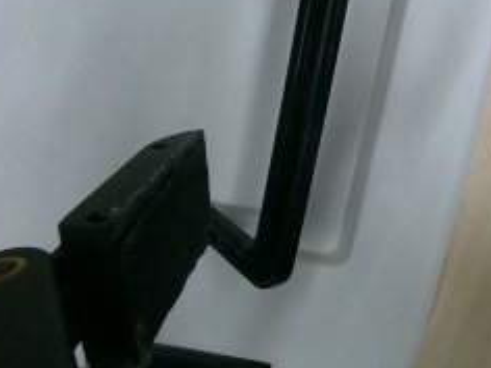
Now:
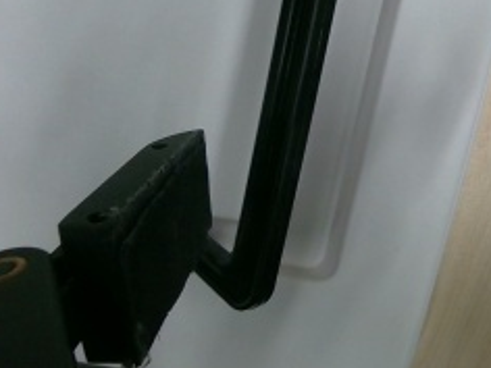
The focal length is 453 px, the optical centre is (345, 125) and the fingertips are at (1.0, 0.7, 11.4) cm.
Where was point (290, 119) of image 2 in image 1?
[306, 117]
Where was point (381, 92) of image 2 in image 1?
[389, 91]
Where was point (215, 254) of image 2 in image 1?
[239, 239]
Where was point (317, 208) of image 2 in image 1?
[331, 199]
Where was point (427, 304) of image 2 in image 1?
[433, 288]
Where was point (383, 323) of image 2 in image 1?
[393, 305]
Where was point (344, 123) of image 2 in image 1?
[356, 120]
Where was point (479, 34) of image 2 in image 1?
[480, 37]
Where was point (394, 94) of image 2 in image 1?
[401, 93]
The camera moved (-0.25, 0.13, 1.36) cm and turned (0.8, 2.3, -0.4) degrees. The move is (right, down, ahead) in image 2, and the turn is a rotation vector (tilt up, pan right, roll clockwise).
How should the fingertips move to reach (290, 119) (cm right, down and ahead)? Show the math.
Same point in image 1: (306, 117)
Lens distortion: small
Corrected for the turn = (306, 117) rotated by (-0.8, -2.3, 0.4) degrees = (288, 123)
Parallax in y = 123 - 119 = 4 px, too small to triangulate
Depth by eye ~ 11.0 cm
Right of the camera = (x - centre x) * depth / focal length = (290 - 345) * 11.0 / 453 = -1.3 cm
Down from the camera = (y - centre y) * depth / focal length = (119 - 125) * 11.0 / 453 = -0.1 cm
Offset = (right, down, depth) - fingertips = (-1.3, -0.1, 11.0) - (1.0, 0.7, 11.4) = (-2.3, -0.8, -0.4) cm
Between the fingers? maybe
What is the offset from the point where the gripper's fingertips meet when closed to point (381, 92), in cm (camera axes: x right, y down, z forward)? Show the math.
Same point in image 1: (389, 91)
Lens distortion: small
Corrected for the turn = (389, 91) rotated by (-0.8, -2.3, 0.4) degrees = (371, 98)
Parallax in x = 371 - 381 = -10 px
Pixels from centre = 371 - 345 = 26 px
Depth = (focal length * move right - pixels from centre * move ahead) / parallax = (453 * (-0.25) - 26 * 1.36) / (-10) = (-113.25 - 35.36) / (-10) = -148.61 / (-10) = 14.9 cm
Right of the camera = (x - centre x) * depth / focal length = (381 - 345) * 14.9 / 453 = 1.2 cm
Down from the camera = (y - centre y) * depth / focal length = (92 - 125) * 14.9 / 453 = -1.1 cm
Offset = (right, down, depth) - fingertips = (1.2, -1.1, 14.9) - (1.0, 0.7, 11.4) = (0.2, -1.8, 3.5) cm
Between the fingers? no
